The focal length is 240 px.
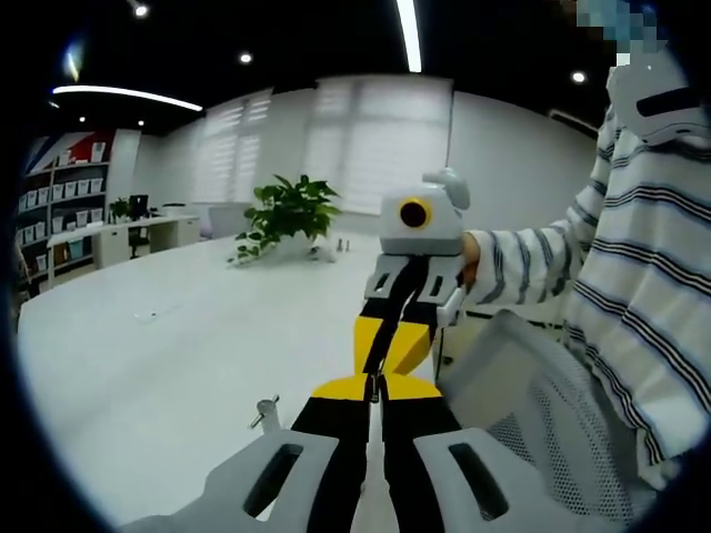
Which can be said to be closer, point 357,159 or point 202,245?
point 202,245

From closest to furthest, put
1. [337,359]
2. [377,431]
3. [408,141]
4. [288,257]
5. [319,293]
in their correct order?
[377,431]
[337,359]
[319,293]
[288,257]
[408,141]

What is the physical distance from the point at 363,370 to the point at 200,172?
435.2 cm

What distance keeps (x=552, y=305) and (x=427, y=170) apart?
7.251ft

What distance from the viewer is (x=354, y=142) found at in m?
2.391

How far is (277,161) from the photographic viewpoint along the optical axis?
8.599 ft

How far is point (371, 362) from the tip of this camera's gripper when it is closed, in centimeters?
2.6

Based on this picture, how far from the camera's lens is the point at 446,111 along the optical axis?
210.4 centimetres

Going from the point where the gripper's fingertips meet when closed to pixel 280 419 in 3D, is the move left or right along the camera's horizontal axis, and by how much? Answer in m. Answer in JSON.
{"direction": "left", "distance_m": 0.114}

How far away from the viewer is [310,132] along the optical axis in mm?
2460

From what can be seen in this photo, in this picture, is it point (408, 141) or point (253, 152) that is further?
point (253, 152)

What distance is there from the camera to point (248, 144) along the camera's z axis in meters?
2.658

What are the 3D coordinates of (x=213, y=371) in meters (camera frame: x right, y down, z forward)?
(-0.237, 0.150, 0.274)

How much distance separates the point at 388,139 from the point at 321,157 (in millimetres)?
806

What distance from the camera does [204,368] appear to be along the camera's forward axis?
273 millimetres

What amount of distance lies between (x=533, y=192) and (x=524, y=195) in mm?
132

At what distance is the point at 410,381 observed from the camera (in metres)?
0.097

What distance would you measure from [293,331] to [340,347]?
10.1 cm

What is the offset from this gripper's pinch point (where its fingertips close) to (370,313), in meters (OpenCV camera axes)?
(-0.004, -0.028, 0.056)

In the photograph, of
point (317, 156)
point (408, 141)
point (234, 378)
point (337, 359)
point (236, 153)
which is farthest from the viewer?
point (236, 153)

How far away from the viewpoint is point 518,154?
200.7 cm

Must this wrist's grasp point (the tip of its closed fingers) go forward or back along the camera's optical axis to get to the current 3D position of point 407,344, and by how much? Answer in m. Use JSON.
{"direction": "forward", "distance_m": 0.027}

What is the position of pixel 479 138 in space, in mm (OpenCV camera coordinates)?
(1191, -1470, 2083)

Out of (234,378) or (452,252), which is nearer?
(452,252)

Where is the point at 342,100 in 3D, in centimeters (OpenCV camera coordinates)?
(-34.4, -209.2, 229.9)

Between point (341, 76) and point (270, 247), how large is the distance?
2.767 meters

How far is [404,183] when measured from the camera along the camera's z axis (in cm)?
238.7
